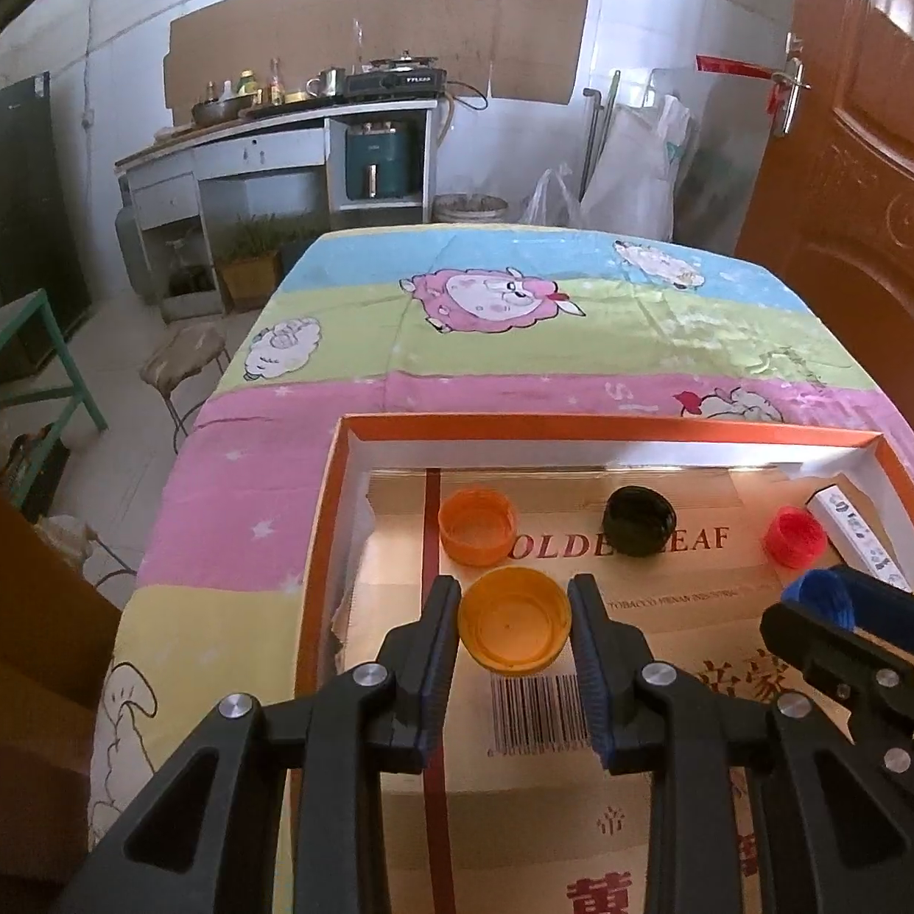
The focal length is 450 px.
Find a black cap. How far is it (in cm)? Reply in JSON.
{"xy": [637, 520], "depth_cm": 18.0}
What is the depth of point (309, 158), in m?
1.067
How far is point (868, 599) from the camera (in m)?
0.114
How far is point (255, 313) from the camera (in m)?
1.433
